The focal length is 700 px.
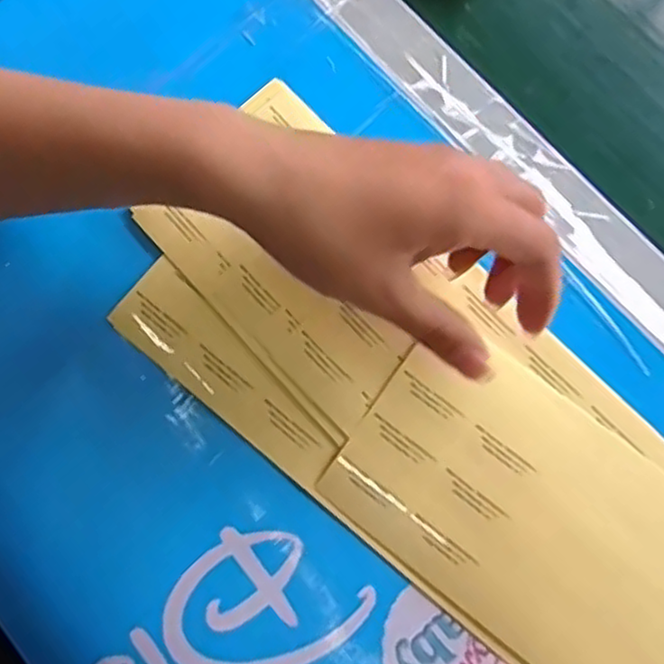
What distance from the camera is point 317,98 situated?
1.112 feet

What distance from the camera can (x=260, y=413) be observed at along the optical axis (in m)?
0.31

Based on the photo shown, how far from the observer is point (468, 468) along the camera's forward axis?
0.31m

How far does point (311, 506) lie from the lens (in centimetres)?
30.6

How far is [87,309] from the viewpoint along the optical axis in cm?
30.2

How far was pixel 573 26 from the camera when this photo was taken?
1.259 ft

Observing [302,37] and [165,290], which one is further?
[302,37]

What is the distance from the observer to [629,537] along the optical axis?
0.32m

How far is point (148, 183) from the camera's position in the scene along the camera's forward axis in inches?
9.46

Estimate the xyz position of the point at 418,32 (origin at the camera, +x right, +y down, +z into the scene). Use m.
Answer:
(0.047, -0.162, 0.368)

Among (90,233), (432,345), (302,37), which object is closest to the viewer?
(432,345)

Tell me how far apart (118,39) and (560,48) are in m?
0.24

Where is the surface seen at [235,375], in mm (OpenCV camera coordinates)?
(-43, 19, 308)

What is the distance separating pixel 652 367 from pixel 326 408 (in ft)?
0.50

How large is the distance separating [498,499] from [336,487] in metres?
0.07

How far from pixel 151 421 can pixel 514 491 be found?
15.7 cm

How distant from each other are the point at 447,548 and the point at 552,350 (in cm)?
9.9

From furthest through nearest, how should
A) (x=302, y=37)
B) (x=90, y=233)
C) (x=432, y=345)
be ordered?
1. (x=302, y=37)
2. (x=90, y=233)
3. (x=432, y=345)

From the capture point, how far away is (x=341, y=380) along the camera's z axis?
1.026 ft

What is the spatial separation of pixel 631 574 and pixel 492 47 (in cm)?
26.1

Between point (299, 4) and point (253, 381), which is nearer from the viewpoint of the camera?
point (253, 381)

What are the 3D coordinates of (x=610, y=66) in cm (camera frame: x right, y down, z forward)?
(15.0, -14.5, 38.5)
